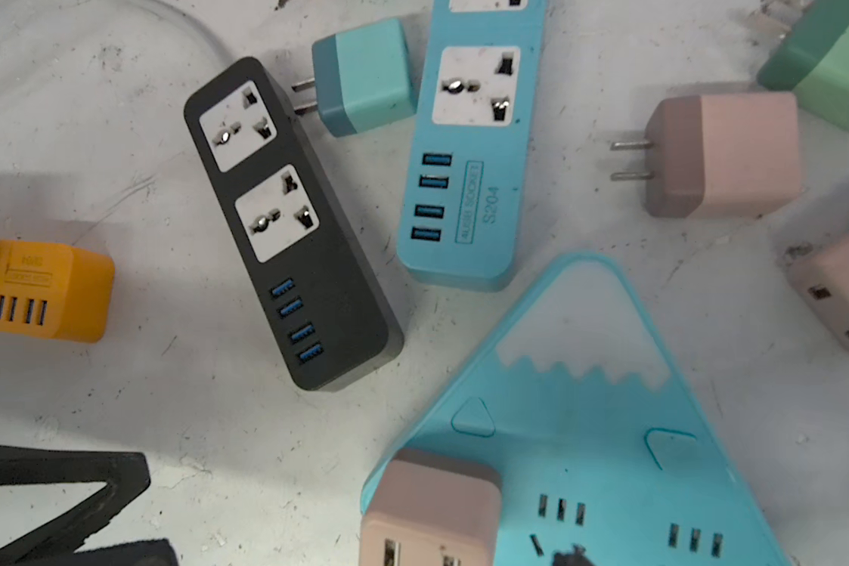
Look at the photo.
Splitting the picture with one vertical line so the plug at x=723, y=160 and the black power strip land on different sides, which side gets the plug: left or right? -> right
A vertical line sweeps across the photo from left to right. Which does it reach last, the plug or the black power strip? -> the plug
If detections are sorted by top-left-origin y in descending order, which comes first, the black power strip or the plug? -> the black power strip
